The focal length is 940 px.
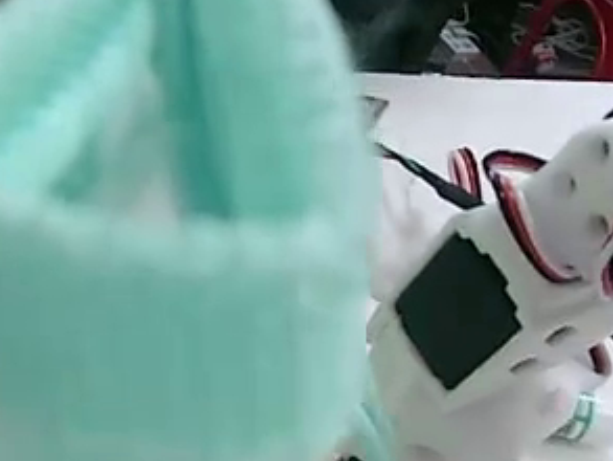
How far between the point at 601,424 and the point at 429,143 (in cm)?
19.2

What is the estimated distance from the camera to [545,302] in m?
0.209

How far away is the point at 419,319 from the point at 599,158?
6.3cm

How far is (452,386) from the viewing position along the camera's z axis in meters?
0.233

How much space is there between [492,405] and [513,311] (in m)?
0.036

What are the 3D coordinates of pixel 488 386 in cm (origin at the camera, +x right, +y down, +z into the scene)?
(4.3, 3.7, 23.2)

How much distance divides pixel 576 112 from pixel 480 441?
35.1cm

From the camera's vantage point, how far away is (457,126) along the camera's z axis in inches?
20.66

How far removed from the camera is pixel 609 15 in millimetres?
1876

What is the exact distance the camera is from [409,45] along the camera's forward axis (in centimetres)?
74.3

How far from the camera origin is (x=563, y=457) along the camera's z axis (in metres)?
0.358

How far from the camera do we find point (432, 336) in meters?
0.233

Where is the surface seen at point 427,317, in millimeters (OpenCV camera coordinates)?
(29, 21, 233)

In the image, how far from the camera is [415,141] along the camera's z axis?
0.505m

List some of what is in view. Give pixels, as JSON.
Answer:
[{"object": "floppy pouch", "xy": [126, 248]}]
